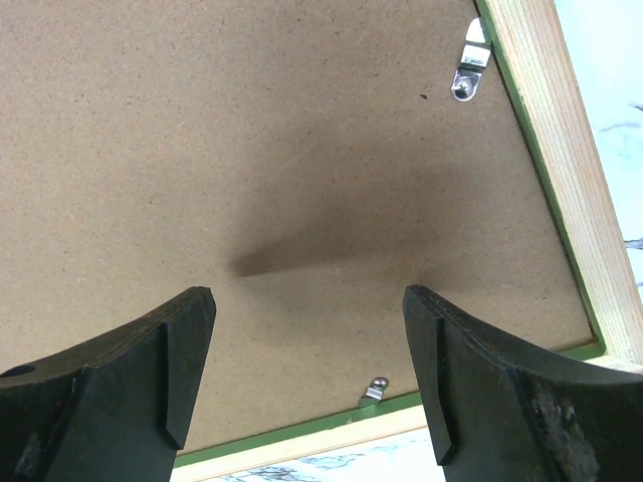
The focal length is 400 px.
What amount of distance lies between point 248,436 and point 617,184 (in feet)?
0.711

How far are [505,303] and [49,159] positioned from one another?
20.4 cm

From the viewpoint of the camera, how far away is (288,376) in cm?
20.3

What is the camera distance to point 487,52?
126mm

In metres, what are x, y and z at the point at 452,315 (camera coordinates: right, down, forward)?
(0.035, 0.020, 0.107)

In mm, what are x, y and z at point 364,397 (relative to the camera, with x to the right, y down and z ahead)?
(20, 79, 201)

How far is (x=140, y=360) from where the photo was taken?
0.295ft

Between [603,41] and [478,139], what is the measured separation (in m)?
0.045

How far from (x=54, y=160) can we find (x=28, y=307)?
8.9 cm

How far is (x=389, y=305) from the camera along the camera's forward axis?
177mm

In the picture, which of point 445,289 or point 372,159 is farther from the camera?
point 445,289

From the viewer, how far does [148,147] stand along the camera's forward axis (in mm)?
157

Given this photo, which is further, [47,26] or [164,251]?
[164,251]

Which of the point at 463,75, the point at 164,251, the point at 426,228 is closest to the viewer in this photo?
the point at 463,75

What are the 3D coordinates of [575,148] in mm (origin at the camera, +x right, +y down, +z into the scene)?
(87, -33, 135)

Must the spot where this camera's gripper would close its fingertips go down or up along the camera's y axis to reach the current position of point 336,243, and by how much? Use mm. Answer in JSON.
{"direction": "up", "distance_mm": 19}

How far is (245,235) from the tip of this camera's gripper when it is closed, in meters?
0.042

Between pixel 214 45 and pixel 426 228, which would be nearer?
pixel 214 45

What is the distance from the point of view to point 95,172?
0.543 feet

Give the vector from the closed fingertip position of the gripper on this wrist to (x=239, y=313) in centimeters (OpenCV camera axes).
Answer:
(-3.5, 1.4, 4.0)

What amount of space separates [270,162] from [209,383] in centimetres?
12.8

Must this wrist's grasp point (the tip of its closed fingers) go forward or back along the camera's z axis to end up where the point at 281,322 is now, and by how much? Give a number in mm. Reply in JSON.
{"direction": "forward", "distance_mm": 39}

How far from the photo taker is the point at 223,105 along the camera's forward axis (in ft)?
0.478

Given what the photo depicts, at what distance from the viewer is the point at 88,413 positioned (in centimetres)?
7.1

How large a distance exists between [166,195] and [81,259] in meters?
0.060

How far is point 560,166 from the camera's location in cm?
13.9

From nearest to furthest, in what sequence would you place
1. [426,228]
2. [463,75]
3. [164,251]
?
[463,75]
[426,228]
[164,251]
